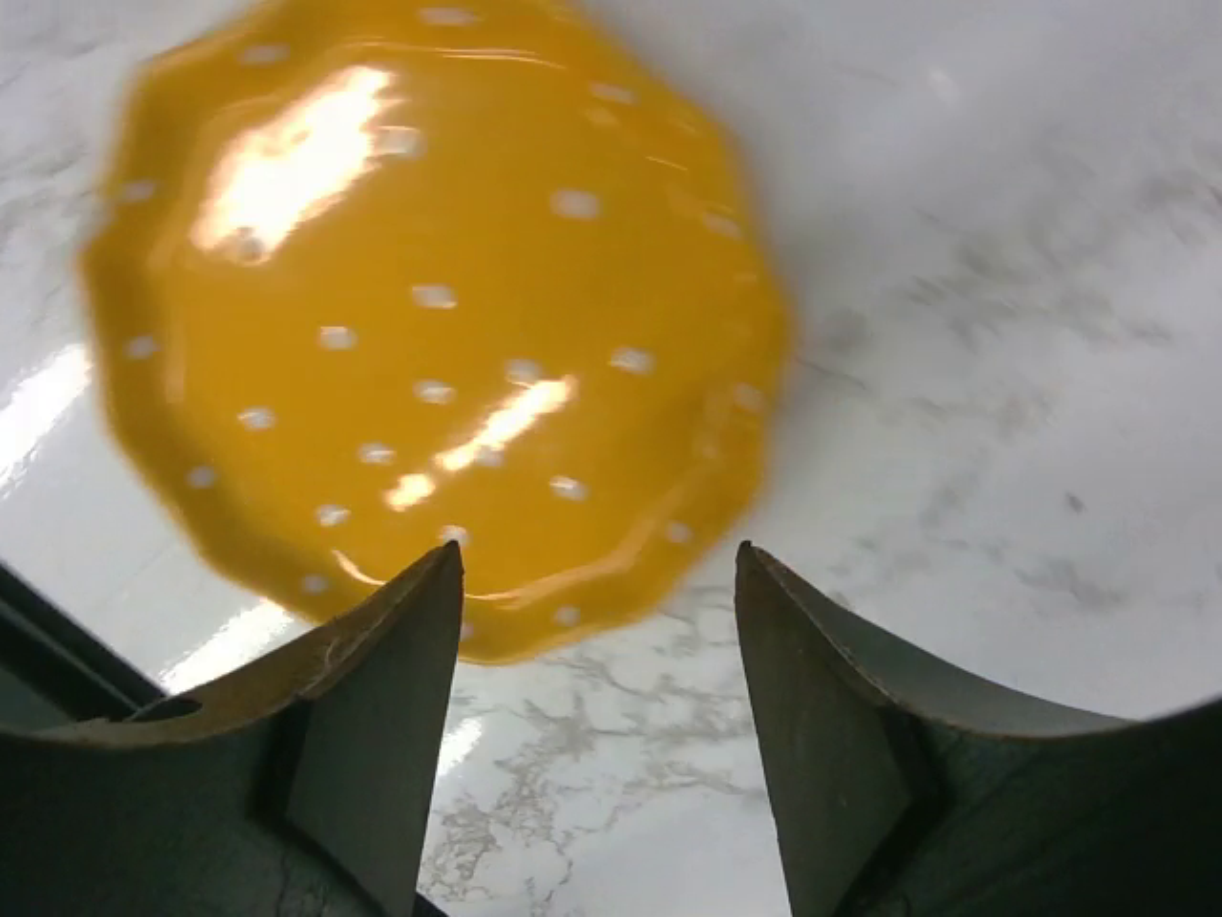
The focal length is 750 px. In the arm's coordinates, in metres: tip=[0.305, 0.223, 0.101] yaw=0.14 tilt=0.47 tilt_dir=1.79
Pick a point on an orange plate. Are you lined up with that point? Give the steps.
Orange plate: pixel (430, 285)
Going straight down, the gripper lands at: (611, 427)
Gap right in the picture ≈ -0.051 m
Gap up in the picture ≈ 0.041 m
Picture right, in the arm's axes = (cos(yaw), sin(yaw)) = (cos(0.14), sin(0.14)) = (0.990, 0.140)
Picture up, in the arm's axes = (-sin(yaw), cos(yaw)) = (-0.140, 0.990)
Move = gap right × picture right + gap up × picture up = -0.051 × (0.990, 0.140) + 0.041 × (-0.140, 0.990) = (-0.056, 0.033) m
Target = tip + move = (0.305, 0.223) + (-0.056, 0.033) = (0.249, 0.256) m
Length of the move = √((-0.056)² + 0.033²) = 0.065 m
Lined up (within 0.02 m)? 0.065 ≥ 0.02, so no
